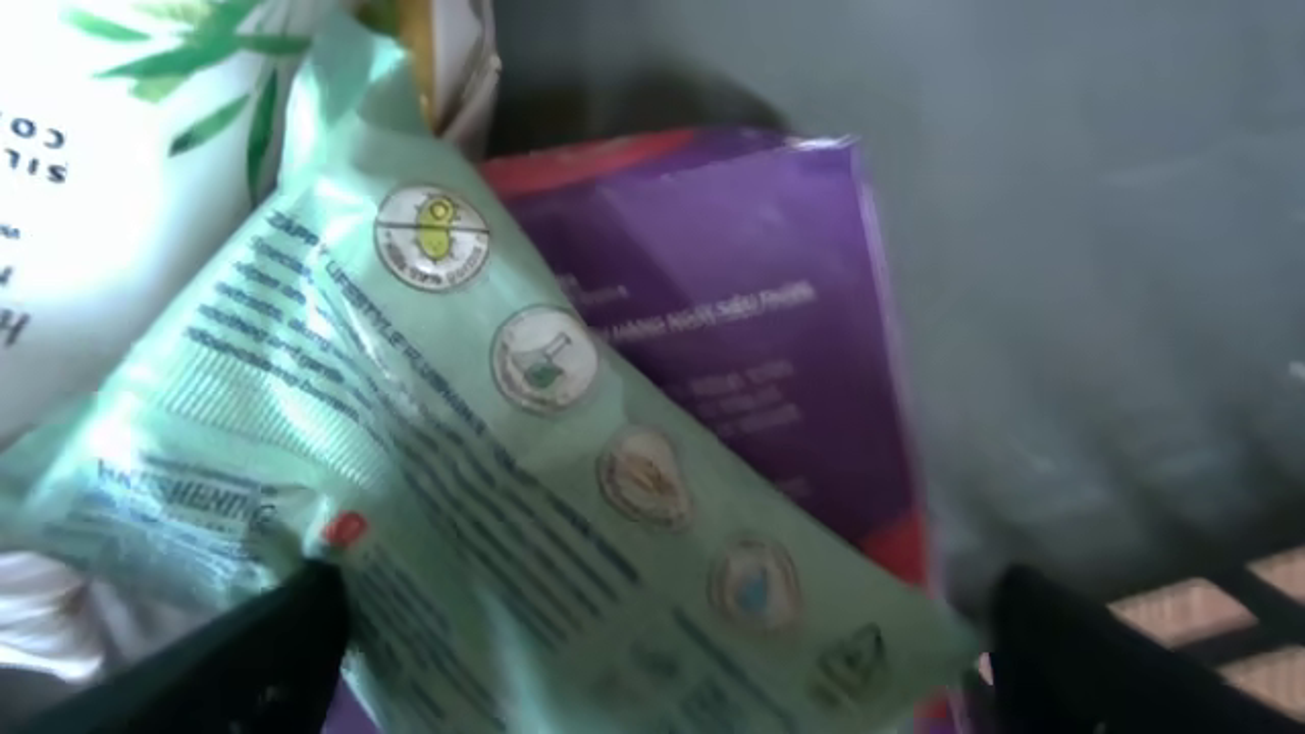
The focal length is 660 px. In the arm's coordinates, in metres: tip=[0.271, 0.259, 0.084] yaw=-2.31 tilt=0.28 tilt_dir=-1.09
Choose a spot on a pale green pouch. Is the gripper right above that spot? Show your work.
Pale green pouch: pixel (510, 449)
Spot straight below the gripper: (649, 603)
Error right in the image ≈ -0.017 m
Error up in the image ≈ 0.026 m
Image right, in the arm's axes = (cos(yaw), sin(yaw)) = (cos(-2.31), sin(-2.31)) = (-0.674, -0.739)
Image up, in the arm's axes = (-sin(yaw), cos(yaw)) = (0.739, -0.674)
Move = error right × image right + error up × image up = -0.017 × (-0.674, -0.739) + 0.026 × (0.739, -0.674) = (0.031, -0.005) m
Goal = tip + move = (0.271, 0.259) + (0.031, -0.005) = (0.302, 0.254) m
Length of the move = √(0.031² + (-0.005)²) = 0.031 m
Lined up (within 0.02 m)? 0.031 ≥ 0.02, so no
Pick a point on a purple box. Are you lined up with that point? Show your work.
Purple box: pixel (775, 286)
Spot straight below the gripper: (649, 603)
Error right in the image ≈ 0.019 m
Error up in the image ≈ 0.044 m
Image right, in the arm's axes = (cos(yaw), sin(yaw)) = (cos(-2.31), sin(-2.31)) = (-0.674, -0.739)
Image up, in the arm's axes = (-sin(yaw), cos(yaw)) = (0.739, -0.674)
Move = error right × image right + error up × image up = 0.019 × (-0.674, -0.739) + 0.044 × (0.739, -0.674) = (0.020, -0.044) m
Goal = tip + move = (0.271, 0.259) + (0.020, -0.044) = (0.291, 0.215) m
Length of the move = √(0.020² + (-0.044)²) = 0.048 m
Lined up (within 0.02 m)? 0.048 ≥ 0.02, so no
